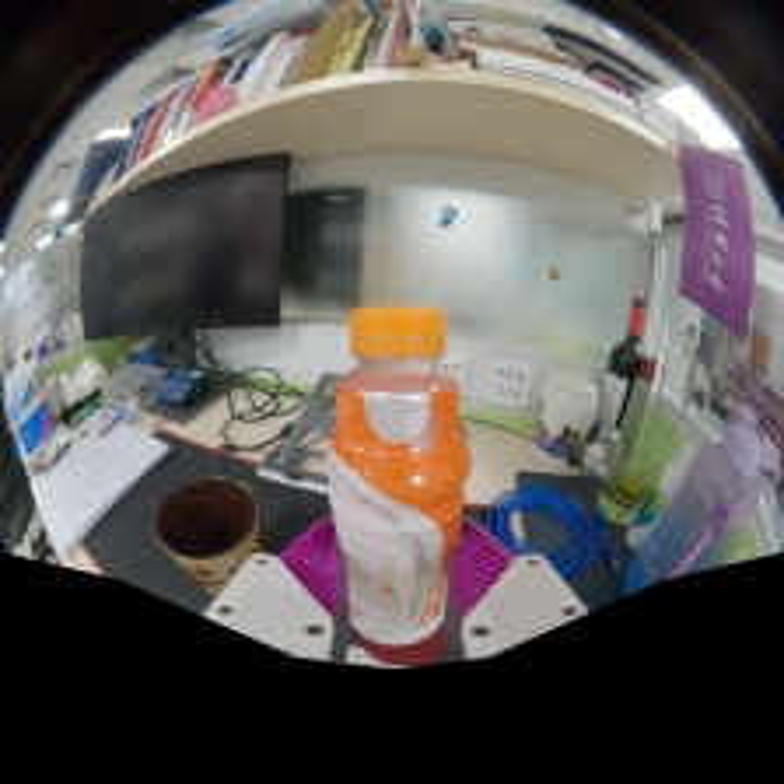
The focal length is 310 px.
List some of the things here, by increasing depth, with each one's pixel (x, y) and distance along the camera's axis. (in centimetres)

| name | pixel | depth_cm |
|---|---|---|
| purple plastic basket | [313, 558] | 9.8 |
| brown cup | [211, 526] | 22.1 |
| blue cable coil | [589, 530] | 29.1 |
| dark wine bottle | [624, 362] | 37.7 |
| white jar | [568, 411] | 39.3 |
| black monitor | [201, 246] | 40.6 |

